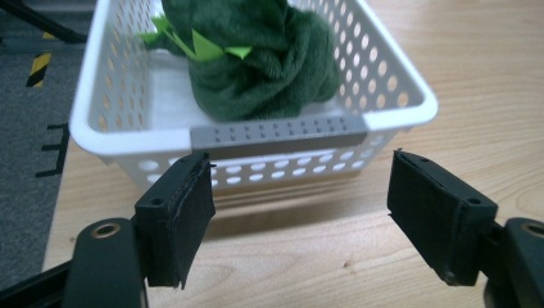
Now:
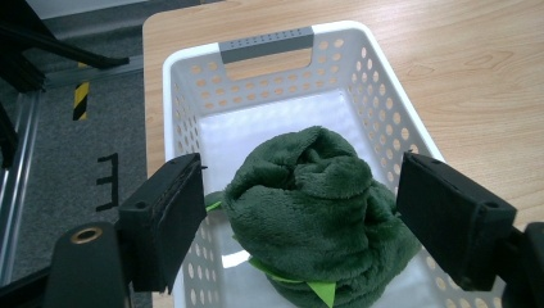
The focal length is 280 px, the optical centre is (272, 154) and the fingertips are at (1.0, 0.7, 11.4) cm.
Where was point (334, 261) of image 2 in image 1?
[249, 20]
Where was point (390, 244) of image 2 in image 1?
[303, 27]
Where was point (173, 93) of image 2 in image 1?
out of view
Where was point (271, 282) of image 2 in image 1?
[192, 87]
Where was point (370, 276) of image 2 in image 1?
[285, 63]
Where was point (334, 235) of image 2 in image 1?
out of view
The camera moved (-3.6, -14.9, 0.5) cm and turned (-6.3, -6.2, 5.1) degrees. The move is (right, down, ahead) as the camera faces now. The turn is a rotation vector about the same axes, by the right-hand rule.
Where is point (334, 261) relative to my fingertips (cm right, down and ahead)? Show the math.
Match in image 1: (249, 20)
Lens distortion: small
Without the rotation = (249, 20) rotated by (6.3, 6.2, -5.1) degrees = (265, -18)
Shift in y = -18 − 261 = -279 px
Pixels from centre = -18 − 154 = -172 px
Depth = (focal length × move down − pixels from centre × move ahead) / shift = (280 × (-14.9) − (-172) × 0.5) / (-279) = (-4172 − (-86)) / (-279) = -4086 / (-279) = 14.6 cm
Right of the camera = (x − centre x) × depth / focal length = (334 − 272) × 14.6 / 280 = 3.2 cm
Down from the camera = (y − centre y) × depth / focal length = (261 − 154) × 14.6 / 280 = 5.6 cm
From the fingertips = (right, down, depth) − fingertips = (3.2, 5.6, 14.6) − (1.0, 0.7, 11.4) = (2.2, 4.9, 3.2) cm
Would the fingertips close on that exact spot? no
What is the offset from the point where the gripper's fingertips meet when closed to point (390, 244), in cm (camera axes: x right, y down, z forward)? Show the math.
Match in image 1: (303, 27)
Lens distortion: small
Without the rotation = (303, 27) rotated by (6.3, 6.2, -5.1) degrees = (323, -19)
Shift in y = -19 − 244 = -263 px
Pixels from centre = -19 − 154 = -173 px
Depth = (focal length × move down − pixels from centre × move ahead) / shift = (280 × (-14.9) − (-173) × 0.5) / (-263) = (-4172 − (-86.5)) / (-263) = -4085.5 / (-263) = 15.5 cm
Right of the camera = (x − centre x) × depth / focal length = (390 − 272) × 15.5 / 280 = 6.5 cm
Down from the camera = (y − centre y) × depth / focal length = (244 − 154) × 15.5 / 280 = 5.0 cm
From the fingertips = (right, down, depth) − fingertips = (6.5, 5.0, 15.5) − (1.0, 0.7, 11.4) = (5.5, 4.3, 4.1) cm
Would the fingertips close on that exact spot? no
